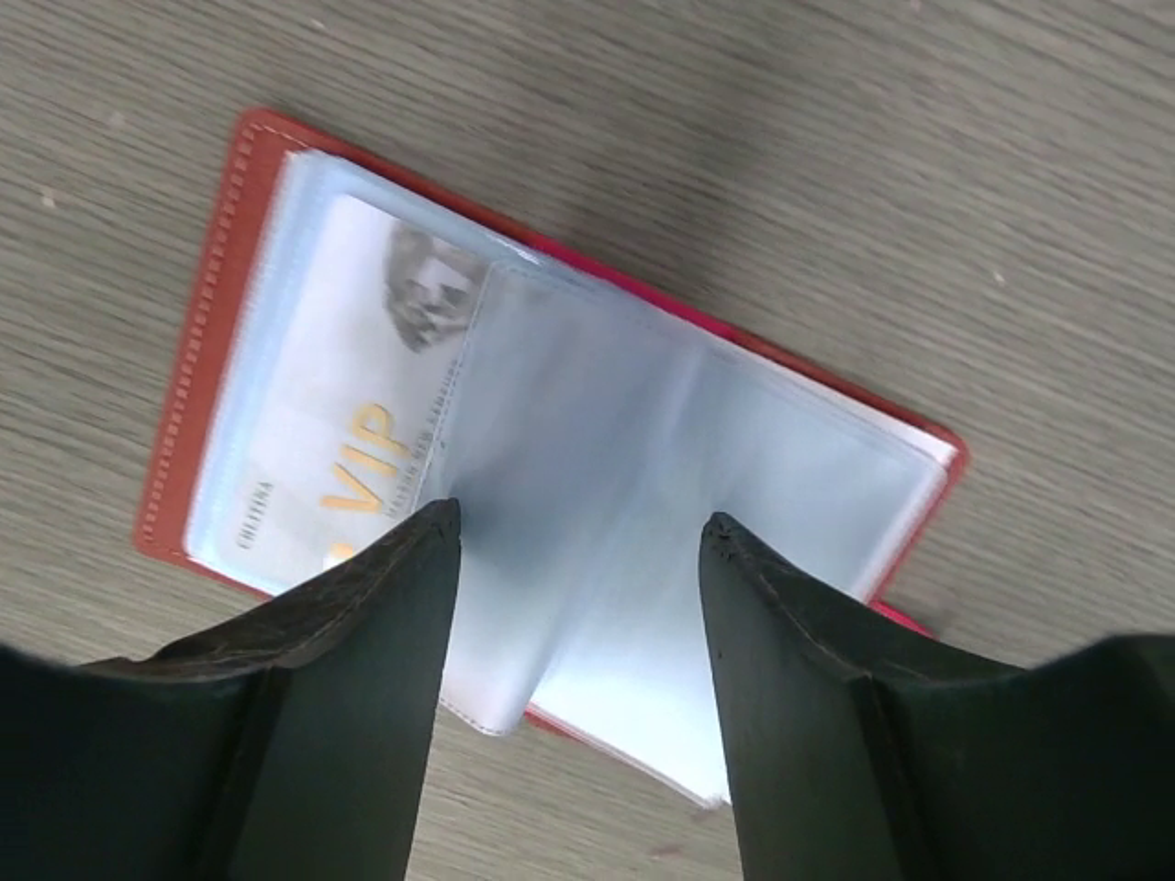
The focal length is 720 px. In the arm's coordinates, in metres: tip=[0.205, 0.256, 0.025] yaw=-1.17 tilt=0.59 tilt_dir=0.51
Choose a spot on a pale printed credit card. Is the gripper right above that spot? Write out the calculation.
Pale printed credit card: at (353, 402)
Where the gripper would land: (579, 515)
Gap right in the image: about -0.046 m
Gap up in the image: about 0.024 m
Image right, in the arm's axes = (cos(yaw), sin(yaw)) = (cos(-1.17), sin(-1.17)) = (0.390, -0.921)
Image up, in the arm's axes = (-sin(yaw), cos(yaw)) = (0.921, 0.390)
Move = gap right * image right + gap up * image up = -0.046 * (0.390, -0.921) + 0.024 * (0.921, 0.390) = (0.004, 0.052) m
Target = tip + move = (0.205, 0.256) + (0.004, 0.052) = (0.209, 0.308) m
Length of the move = sqrt(0.004^2 + 0.052^2) = 0.052 m
Lined up (within 0.02 m)? 0.052 >= 0.02, so no
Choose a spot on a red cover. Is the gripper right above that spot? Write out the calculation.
Red cover: at (267, 136)
Where the gripper would land: (579, 515)
Gap right in the image: about -0.061 m
Gap up in the image: about 0.076 m
Image right, in the arm's axes = (cos(yaw), sin(yaw)) = (cos(-1.17), sin(-1.17)) = (0.390, -0.921)
Image up, in the arm's axes = (-sin(yaw), cos(yaw)) = (0.921, 0.390)
Move = gap right * image right + gap up * image up = -0.061 * (0.390, -0.921) + 0.076 * (0.921, 0.390) = (0.046, 0.086) m
Target = tip + move = (0.205, 0.256) + (0.046, 0.086) = (0.251, 0.342) m
Length of the move = sqrt(0.046^2 + 0.086^2) = 0.098 m
Lined up (within 0.02 m)? 0.098 >= 0.02, so no
